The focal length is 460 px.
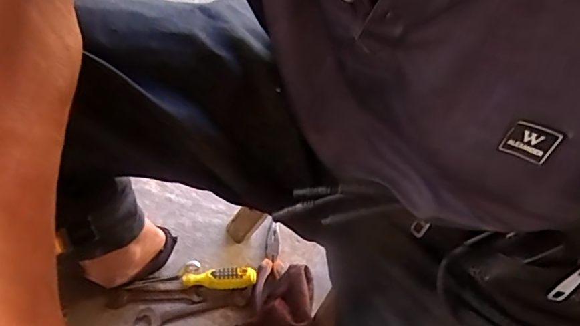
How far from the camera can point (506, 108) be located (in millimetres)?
215

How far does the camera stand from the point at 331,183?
40.7 cm

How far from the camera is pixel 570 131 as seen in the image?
0.683 feet

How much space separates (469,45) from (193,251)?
608 millimetres

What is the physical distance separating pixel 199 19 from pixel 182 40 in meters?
0.027

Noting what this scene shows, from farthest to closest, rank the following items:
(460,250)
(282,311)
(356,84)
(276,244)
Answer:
1. (276,244)
2. (282,311)
3. (460,250)
4. (356,84)

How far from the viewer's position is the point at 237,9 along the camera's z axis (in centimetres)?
39.7

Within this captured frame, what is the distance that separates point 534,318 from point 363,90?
21.1cm

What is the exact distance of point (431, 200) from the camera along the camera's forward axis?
295 mm

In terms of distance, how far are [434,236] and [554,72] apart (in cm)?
17.1

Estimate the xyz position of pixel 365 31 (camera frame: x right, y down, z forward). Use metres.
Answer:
(0.040, -0.069, 0.243)

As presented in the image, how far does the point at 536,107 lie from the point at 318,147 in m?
0.151

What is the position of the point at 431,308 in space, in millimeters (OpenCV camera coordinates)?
(104, 106, 338)

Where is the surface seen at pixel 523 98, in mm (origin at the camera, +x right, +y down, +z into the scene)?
(105, -29, 208)

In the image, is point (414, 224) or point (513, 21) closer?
point (513, 21)

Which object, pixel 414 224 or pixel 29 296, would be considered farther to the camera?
pixel 414 224

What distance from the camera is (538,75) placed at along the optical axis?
0.198 m

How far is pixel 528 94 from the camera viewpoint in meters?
0.205

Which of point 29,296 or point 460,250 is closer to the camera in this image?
point 29,296

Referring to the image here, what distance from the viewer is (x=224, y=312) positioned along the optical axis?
69.7 cm

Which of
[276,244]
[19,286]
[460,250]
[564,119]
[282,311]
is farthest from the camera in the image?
[276,244]

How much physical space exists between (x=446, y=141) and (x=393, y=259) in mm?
137

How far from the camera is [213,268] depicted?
28.12 inches
